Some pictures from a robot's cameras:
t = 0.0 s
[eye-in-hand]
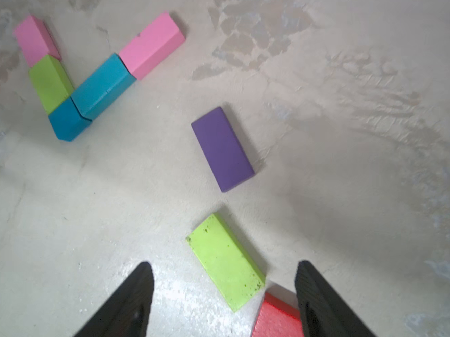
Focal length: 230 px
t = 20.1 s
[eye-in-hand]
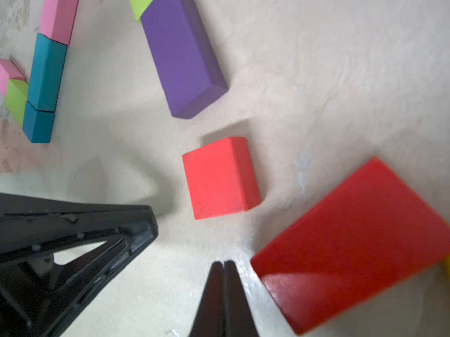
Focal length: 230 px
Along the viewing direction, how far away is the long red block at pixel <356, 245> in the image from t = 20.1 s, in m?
In camera coordinates, the long red block at pixel <356, 245> in the image from t = 20.1 s has a depth of 0.073 m.
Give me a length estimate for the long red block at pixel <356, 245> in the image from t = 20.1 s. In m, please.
At full length, the long red block at pixel <356, 245> in the image from t = 20.1 s measures close to 0.060 m.
